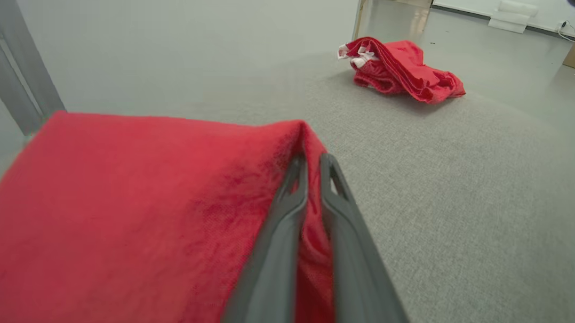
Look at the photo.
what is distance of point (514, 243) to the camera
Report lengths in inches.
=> The camera is 7.7 inches from point (514, 243).
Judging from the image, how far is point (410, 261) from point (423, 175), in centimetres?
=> It comes to 9.6 centimetres.
